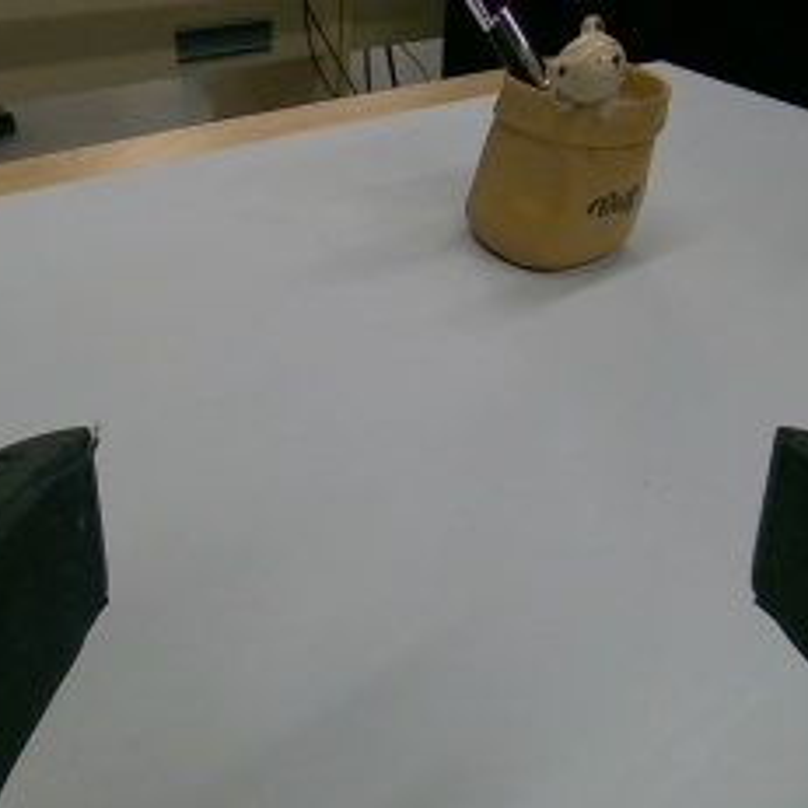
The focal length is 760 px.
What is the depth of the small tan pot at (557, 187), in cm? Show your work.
Physical size ≈ 7.6 cm
Opposite edges: (488, 139), (646, 186)
Size in the image = sqrt((646 - 488)^2 + (186 - 139)^2) = 165 px
Distance = focal length * physical size / size in the image = 760 * 7.6 / 165 = 35.0 cm
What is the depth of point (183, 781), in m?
0.171
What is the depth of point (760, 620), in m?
0.212
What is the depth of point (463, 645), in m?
0.203
